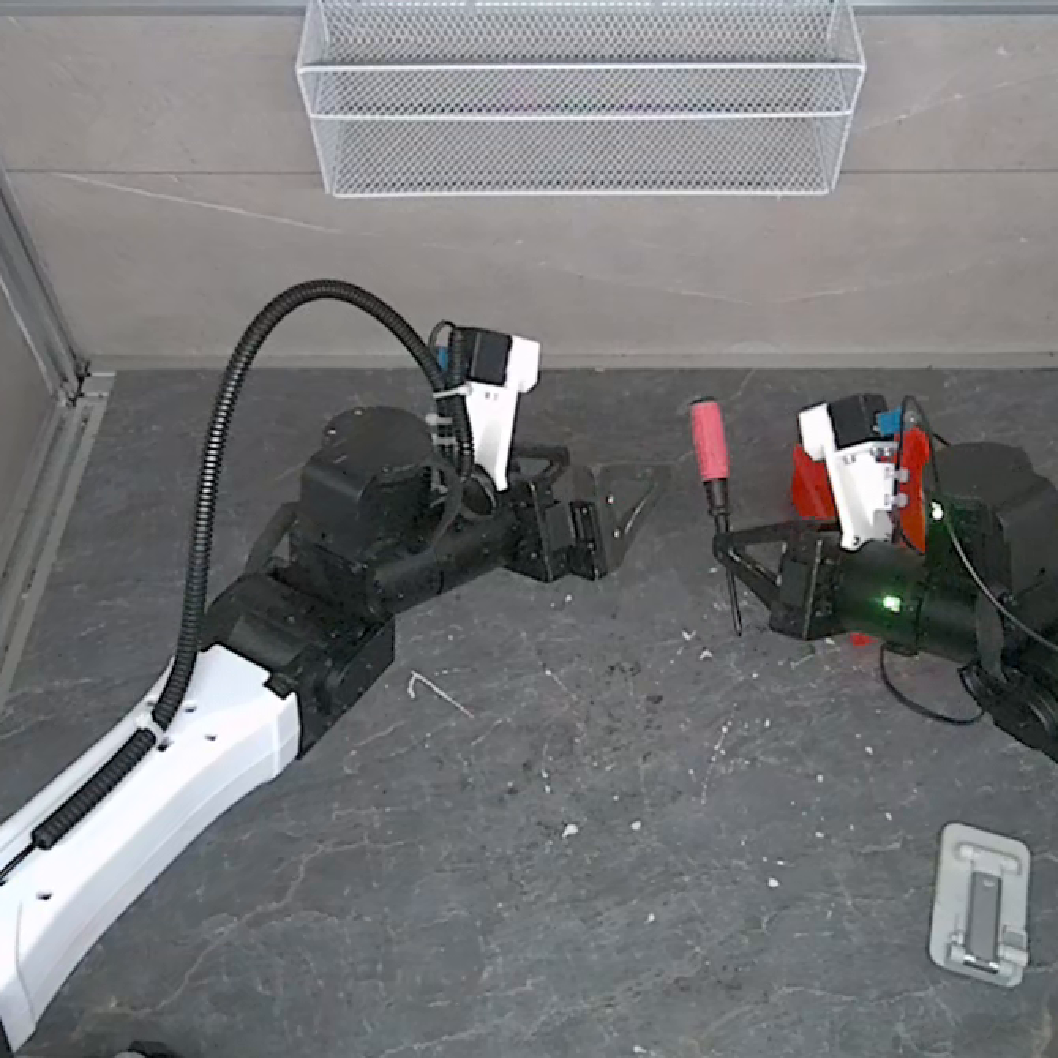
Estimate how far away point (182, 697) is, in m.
0.527
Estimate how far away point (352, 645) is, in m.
0.579
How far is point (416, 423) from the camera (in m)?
0.597
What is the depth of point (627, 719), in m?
0.969
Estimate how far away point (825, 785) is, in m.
0.935
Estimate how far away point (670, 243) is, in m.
1.162
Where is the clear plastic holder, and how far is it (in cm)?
(979, 919), 84.8 cm
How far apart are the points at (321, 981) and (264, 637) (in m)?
0.398
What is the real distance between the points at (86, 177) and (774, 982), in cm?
91.9
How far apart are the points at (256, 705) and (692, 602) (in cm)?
58.0
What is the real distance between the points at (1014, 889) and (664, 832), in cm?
26.6
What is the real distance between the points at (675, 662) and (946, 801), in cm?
24.6
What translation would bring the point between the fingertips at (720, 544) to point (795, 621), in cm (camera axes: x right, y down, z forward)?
3.1, 3.9, -9.5
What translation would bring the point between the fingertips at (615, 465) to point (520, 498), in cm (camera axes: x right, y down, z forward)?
-5.8, 1.9, -8.9
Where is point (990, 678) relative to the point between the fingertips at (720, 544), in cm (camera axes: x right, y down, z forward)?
11.3, 5.6, -18.4
